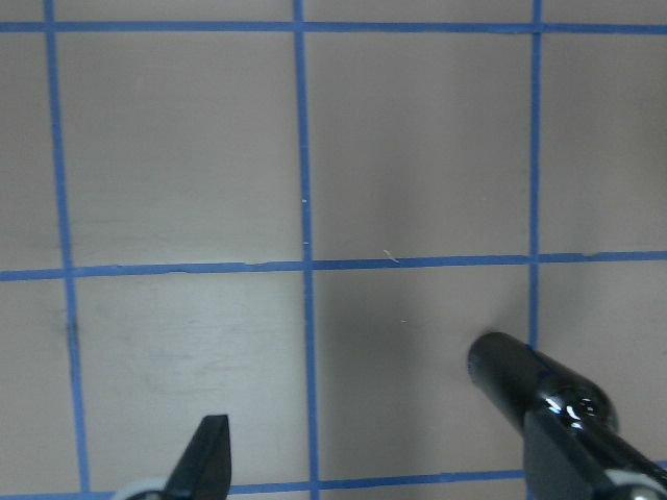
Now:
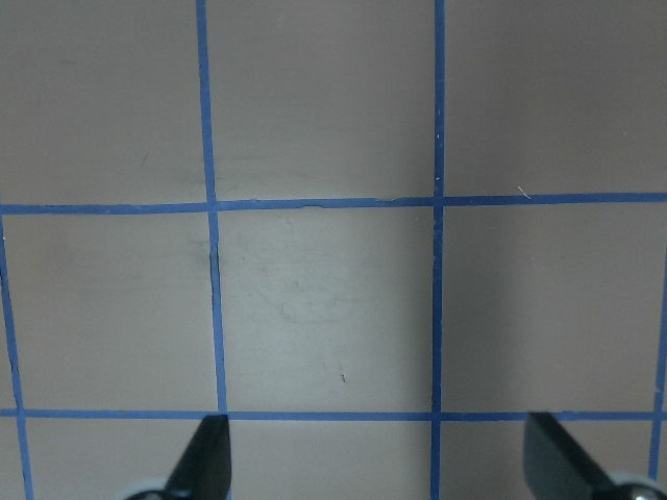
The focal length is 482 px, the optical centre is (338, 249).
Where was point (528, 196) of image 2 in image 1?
[395, 260]
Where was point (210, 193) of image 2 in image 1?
[65, 258]
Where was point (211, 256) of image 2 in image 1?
[68, 325]
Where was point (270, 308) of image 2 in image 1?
[134, 380]
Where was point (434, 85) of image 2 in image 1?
[299, 150]
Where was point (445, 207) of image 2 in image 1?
[314, 271]
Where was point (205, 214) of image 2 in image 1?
[61, 280]
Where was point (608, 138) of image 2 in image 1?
[470, 202]
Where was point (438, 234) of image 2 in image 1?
[309, 298]
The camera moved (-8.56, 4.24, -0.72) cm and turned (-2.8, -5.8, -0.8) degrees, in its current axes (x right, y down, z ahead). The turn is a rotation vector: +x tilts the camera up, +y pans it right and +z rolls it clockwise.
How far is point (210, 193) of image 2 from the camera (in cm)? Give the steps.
Match in image 1: (65, 258)
Lens distortion: small
With the camera's turn undone = (65, 258) rotated by (2.8, 5.8, 0.8) degrees = (126, 231)
Disparity in x = 126 - 210 = -84 px
Pixels from centre = 126 - 338 = -212 px
Depth = (focal length * move right - pixels from centre * move ahead) / disparity = (482 * (-8.56) - (-212) * (-0.72)) / (-84) = (-4125.92 - 152.64) / (-84) = -4278.56 / (-84) = 50.9 cm
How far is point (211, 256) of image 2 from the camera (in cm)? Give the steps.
Match in image 1: (68, 325)
Lens distortion: small
With the camera's turn undone = (68, 325) rotated by (2.8, 5.8, 0.8) degrees = (129, 295)
Disparity in x = 129 - 211 = -82 px
Pixels from centre = 129 - 338 = -209 px
Depth = (focal length * move right - pixels from centre * move ahead) / disparity = (482 * (-8.56) - (-209) * (-0.72)) / (-82) = (-4125.92 - 150.48) / (-82) = -4276.4 / (-82) = 52.2 cm
